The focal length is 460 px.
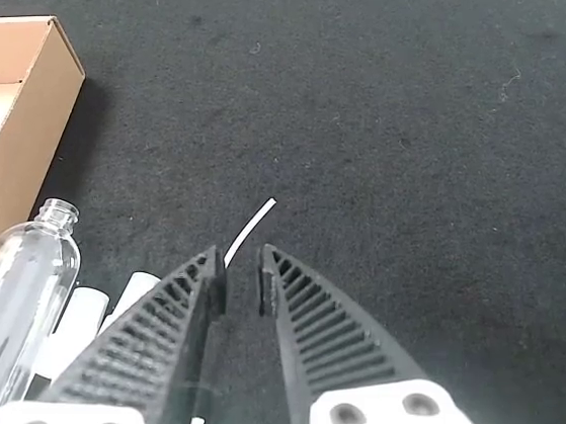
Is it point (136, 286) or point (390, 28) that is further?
point (390, 28)

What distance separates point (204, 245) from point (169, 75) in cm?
13.1

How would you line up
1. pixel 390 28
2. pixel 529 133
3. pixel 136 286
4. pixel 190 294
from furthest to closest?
1. pixel 390 28
2. pixel 529 133
3. pixel 136 286
4. pixel 190 294

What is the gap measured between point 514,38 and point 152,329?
294 millimetres

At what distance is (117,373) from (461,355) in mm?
156

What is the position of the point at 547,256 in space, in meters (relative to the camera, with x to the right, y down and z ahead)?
(0.121, 0.020, 0.218)

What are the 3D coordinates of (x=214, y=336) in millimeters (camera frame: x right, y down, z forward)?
(-31, 57, 210)

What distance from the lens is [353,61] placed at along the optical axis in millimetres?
294

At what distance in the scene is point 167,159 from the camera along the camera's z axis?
263 millimetres

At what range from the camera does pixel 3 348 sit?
190 millimetres

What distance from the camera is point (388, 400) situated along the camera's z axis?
82 mm

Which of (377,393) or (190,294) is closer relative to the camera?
(377,393)

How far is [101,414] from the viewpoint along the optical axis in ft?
0.251

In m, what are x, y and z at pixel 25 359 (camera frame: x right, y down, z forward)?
(-0.109, 0.063, 0.193)

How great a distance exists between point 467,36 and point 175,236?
0.222m

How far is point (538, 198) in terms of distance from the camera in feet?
0.768

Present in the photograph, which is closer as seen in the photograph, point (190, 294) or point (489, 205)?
point (190, 294)

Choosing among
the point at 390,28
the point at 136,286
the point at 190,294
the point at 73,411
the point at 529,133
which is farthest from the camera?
the point at 390,28

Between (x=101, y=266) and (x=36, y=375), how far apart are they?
0.184ft

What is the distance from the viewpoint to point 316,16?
320 millimetres

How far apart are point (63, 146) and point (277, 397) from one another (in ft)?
0.632

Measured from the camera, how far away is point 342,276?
0.722 feet

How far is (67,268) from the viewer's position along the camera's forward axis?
0.217m
